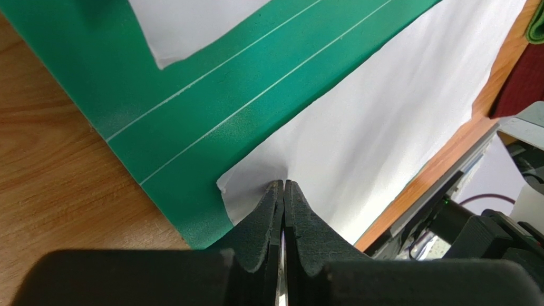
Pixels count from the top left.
the folder at (180, 105)–the blank sheet at (387, 112) distance (inches) = 5.8
nearer item, the folder at (180, 105) vs the blank sheet at (387, 112) = folder
the spot at pixel (30, 132) to the spot at pixel (85, 23) straight line (inches) = 1.0
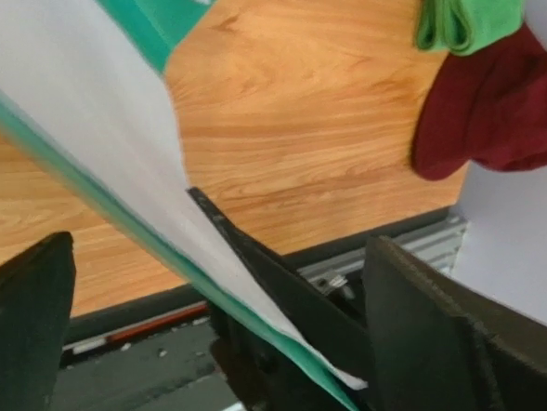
the spot at pixel (135, 255)–the spot at pixel (487, 241) distance (inches) = 24.7
nearer item, the spot at pixel (397, 408) vs the spot at pixel (177, 395) = spot at pixel (397, 408)
the spot at pixel (264, 186) to the spot at pixel (413, 274) straight line (inches) = 15.4
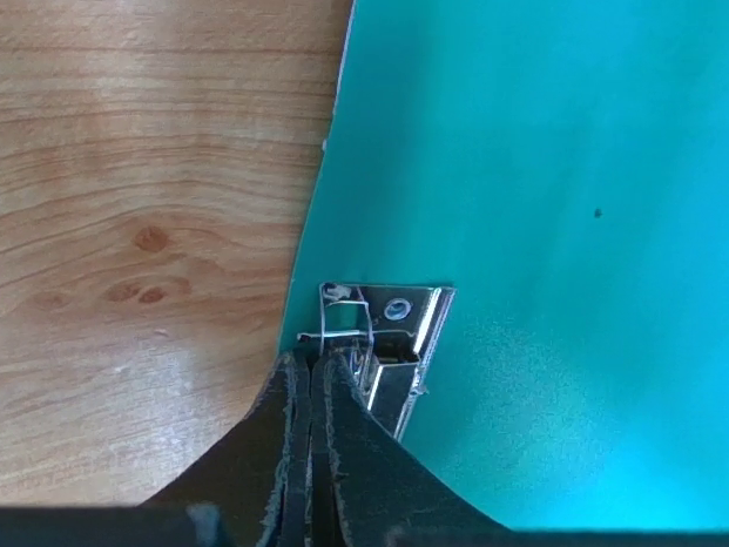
the spot at pixel (214, 299)–the metal clip at (396, 331) distance (inches) = 1.6
nearer item, the metal clip at (396, 331) vs the spot at pixel (544, 460) = metal clip at (396, 331)
the spot at pixel (573, 157) to the spot at pixel (345, 211) straight line (inches) = 1.9
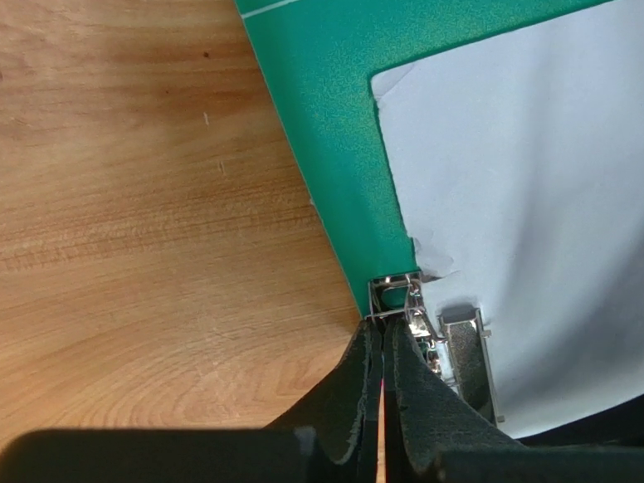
the folder at (320, 75)–the metal clip at (464, 342) distance (inches) = 3.6
nearer item, the metal clip at (464, 342) vs the folder at (320, 75) = folder
the spot at pixel (47, 100) to the spot at pixel (22, 146) straight line (inches) = 0.4
